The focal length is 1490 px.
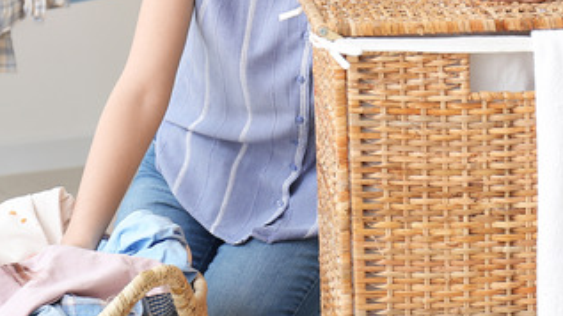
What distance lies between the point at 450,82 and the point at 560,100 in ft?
0.37

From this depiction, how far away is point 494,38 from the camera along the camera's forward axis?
1475mm

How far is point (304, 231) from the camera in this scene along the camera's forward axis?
1.95m

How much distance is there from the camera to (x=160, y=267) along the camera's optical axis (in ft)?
5.16

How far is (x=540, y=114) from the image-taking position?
57.4 inches

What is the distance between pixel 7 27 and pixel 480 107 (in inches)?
65.0

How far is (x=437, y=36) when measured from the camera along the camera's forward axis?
4.85 ft

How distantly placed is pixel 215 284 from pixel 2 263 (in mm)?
271

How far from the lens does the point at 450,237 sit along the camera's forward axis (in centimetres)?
152

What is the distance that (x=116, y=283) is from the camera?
164 centimetres

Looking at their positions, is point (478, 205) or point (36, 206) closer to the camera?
point (478, 205)

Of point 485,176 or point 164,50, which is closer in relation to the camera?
point 485,176

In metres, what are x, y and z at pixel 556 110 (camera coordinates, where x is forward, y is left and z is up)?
(1.45, -0.27, 0.05)

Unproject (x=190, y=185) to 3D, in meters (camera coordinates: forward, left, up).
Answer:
(2.02, 0.12, -0.04)

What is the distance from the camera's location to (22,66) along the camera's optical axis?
342 centimetres

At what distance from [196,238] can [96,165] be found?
0.78 feet

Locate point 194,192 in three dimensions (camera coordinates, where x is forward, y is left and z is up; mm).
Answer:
(2019, 116, -46)

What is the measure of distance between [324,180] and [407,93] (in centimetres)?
26

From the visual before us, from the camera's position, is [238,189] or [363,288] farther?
[238,189]

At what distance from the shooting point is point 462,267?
1.52 m

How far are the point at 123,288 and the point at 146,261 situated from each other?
0.32 feet
